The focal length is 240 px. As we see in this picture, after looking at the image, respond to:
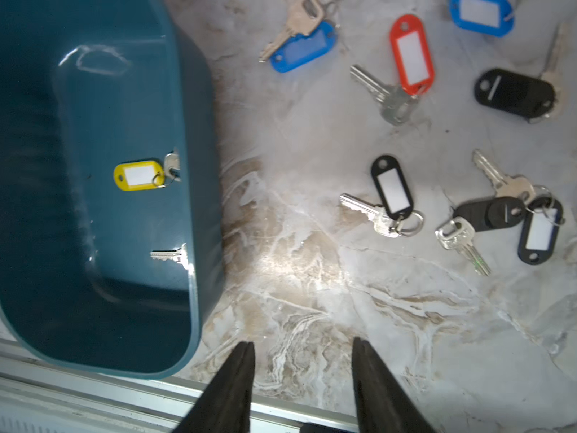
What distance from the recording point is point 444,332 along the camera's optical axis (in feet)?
0.652

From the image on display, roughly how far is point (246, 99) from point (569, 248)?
265 millimetres

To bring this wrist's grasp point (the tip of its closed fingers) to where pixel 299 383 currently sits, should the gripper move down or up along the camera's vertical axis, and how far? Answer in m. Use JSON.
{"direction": "down", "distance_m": 0.103}

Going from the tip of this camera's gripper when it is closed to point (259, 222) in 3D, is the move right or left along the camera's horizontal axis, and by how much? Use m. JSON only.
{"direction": "left", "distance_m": 0.032}

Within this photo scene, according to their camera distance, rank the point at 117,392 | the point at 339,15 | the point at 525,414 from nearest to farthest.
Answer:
the point at 339,15 → the point at 525,414 → the point at 117,392

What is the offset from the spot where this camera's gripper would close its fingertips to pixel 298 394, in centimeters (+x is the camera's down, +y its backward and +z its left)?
(11.5, -14.7, -0.4)

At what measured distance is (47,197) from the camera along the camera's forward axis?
0.218m

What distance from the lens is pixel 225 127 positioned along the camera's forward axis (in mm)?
200

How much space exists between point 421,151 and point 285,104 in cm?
10.7

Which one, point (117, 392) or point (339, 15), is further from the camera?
point (117, 392)

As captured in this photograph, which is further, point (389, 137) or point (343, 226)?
point (343, 226)

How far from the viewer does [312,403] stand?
9.50 inches

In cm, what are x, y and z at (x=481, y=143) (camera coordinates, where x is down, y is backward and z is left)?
(-4.9, -16.4, -13.9)

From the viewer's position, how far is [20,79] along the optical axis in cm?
19.7

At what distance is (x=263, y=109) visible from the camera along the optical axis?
0.191m

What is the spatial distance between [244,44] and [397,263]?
19.8 centimetres

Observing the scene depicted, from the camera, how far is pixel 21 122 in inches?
7.87

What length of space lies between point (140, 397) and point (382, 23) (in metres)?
0.404

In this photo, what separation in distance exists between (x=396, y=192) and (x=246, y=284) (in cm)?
14.9

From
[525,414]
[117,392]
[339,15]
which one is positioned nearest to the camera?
[339,15]

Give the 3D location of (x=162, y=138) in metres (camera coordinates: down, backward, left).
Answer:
(-0.060, -0.209, 0.103)

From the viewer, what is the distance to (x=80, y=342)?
0.204m

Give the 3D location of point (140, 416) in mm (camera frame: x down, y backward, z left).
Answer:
(212, -289, 167)

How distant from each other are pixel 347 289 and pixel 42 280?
254mm

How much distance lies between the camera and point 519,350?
18.9cm

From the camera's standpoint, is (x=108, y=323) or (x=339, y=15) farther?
(x=108, y=323)

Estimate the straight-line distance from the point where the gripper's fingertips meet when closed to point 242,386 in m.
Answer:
0.026
